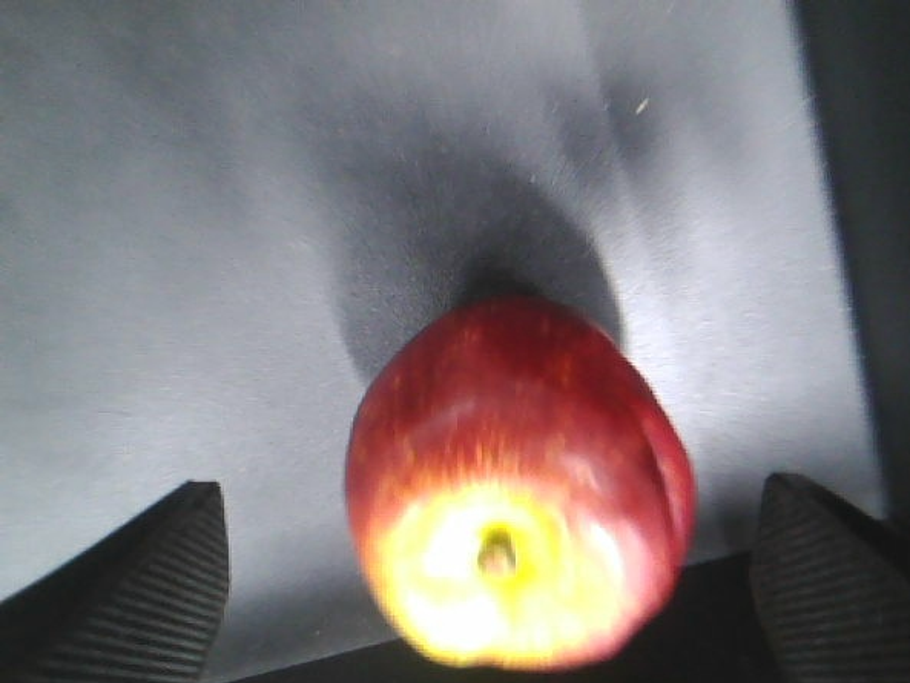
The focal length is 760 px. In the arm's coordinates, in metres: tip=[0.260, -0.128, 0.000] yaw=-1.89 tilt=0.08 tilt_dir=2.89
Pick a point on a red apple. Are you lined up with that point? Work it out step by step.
Red apple: at (520, 484)
Going straight down, the gripper lands at: (492, 481)
Offset right in the image ≈ 0.004 m
Offset up in the image ≈ -0.001 m
Image right, in the arm's axes = (cos(yaw), sin(yaw)) = (cos(-1.89), sin(-1.89)) = (-0.314, -0.949)
Image up, in the arm's axes = (-sin(yaw), cos(yaw)) = (0.949, -0.314)
Move = offset right × image right + offset up × image up = 0.004 × (-0.314, -0.949) + (-0.001) × (0.949, -0.314) = (-0.002, -0.003) m
Goal = tip + move = (0.260, -0.128) + (-0.002, -0.003) = (0.258, -0.131) m
Distance to move = √((-0.002)² + (-0.003)²) = 0.004 m
Lined up (within 0.02 m)? 0.004 < 0.02, so yes
